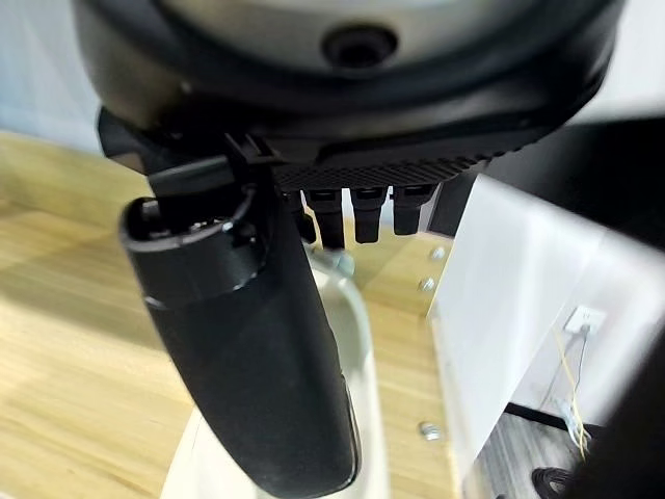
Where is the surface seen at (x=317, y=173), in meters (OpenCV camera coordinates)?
(-0.003, -0.018, 0.065)

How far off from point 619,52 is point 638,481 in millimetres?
260

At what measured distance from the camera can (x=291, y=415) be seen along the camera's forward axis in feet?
0.23

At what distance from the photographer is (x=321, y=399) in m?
0.07

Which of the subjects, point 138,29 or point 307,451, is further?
point 307,451

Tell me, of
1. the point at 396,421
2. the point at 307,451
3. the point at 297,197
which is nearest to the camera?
the point at 307,451

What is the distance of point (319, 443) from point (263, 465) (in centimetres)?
1.5

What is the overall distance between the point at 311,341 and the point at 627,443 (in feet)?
0.59

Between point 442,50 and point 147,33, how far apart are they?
1.54 inches

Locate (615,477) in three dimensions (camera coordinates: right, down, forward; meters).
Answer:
(0.127, 0.096, 0.134)

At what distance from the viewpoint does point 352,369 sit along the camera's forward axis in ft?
0.50

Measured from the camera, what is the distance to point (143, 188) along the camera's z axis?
1.084ft

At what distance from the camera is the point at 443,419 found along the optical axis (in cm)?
19.9

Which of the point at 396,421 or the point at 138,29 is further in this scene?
the point at 396,421

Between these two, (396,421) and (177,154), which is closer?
(177,154)

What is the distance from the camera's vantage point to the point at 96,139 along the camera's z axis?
14.09 inches

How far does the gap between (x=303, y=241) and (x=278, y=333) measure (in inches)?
4.03

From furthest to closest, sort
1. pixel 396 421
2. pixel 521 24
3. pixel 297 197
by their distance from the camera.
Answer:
pixel 396 421 → pixel 297 197 → pixel 521 24

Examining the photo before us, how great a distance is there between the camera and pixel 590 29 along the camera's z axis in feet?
0.13

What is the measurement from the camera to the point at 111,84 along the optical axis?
49mm

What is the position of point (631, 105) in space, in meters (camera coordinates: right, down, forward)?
(0.211, -0.109, 0.213)

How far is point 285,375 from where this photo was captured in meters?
0.06
